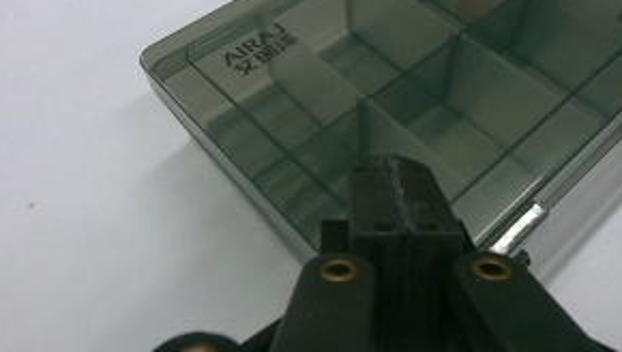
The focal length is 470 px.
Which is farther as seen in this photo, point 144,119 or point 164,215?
point 144,119

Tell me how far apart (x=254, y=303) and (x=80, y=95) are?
14.0cm

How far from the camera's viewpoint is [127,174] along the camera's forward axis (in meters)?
0.207

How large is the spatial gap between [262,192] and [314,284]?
8.0 centimetres

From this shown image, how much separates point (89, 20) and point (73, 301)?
16.1 centimetres

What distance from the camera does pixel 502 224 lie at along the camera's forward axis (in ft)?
0.460

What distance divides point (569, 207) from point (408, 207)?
0.434 feet

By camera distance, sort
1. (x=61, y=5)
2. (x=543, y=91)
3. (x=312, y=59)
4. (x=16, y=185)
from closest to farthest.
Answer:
(x=543, y=91) → (x=312, y=59) → (x=16, y=185) → (x=61, y=5)

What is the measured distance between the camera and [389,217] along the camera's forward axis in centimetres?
7.4

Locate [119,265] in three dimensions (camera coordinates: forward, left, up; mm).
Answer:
(184, 73, -34)

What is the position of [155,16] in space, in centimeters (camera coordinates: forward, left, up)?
(26.0, 8.5, 8.8)

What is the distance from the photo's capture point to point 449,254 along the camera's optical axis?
0.069 meters

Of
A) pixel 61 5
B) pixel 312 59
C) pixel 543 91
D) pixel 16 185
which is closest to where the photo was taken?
pixel 543 91

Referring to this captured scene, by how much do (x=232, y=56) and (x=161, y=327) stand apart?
0.361ft

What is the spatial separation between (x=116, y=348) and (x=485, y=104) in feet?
0.543

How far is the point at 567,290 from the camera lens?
16.1 cm

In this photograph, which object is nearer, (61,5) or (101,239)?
(101,239)

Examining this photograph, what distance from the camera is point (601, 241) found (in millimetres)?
169

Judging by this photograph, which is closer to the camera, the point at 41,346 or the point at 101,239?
the point at 41,346

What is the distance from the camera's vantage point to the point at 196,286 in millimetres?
177

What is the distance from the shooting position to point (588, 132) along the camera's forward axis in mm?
145

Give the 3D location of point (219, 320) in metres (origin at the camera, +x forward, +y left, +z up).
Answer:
(0.169, 0.032, -0.051)

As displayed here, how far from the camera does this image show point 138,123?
22.1 cm
